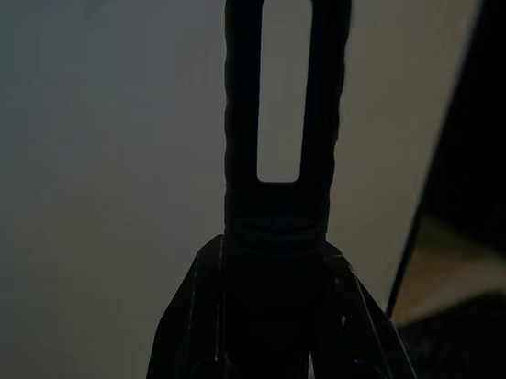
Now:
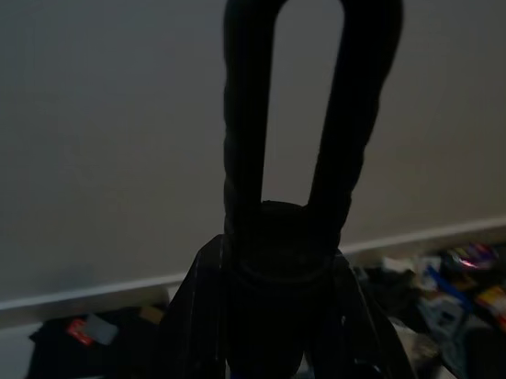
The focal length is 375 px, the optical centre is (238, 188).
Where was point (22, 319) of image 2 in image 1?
out of view
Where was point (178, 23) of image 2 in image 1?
[104, 223]
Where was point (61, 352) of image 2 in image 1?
out of view
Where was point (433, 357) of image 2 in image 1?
out of view
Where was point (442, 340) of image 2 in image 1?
out of view
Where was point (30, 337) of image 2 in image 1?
out of view
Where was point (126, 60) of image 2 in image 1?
[65, 250]
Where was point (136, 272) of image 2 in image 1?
out of view
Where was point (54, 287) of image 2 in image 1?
out of view
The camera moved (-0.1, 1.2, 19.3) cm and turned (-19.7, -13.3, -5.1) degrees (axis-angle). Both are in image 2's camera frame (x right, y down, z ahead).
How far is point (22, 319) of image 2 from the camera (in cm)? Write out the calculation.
Same point in image 1: out of view, so can't triangulate
Depth ≈ 70.6 cm
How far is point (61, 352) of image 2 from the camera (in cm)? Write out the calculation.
Same point in image 1: out of view, so can't triangulate
Depth ≈ 67.9 cm
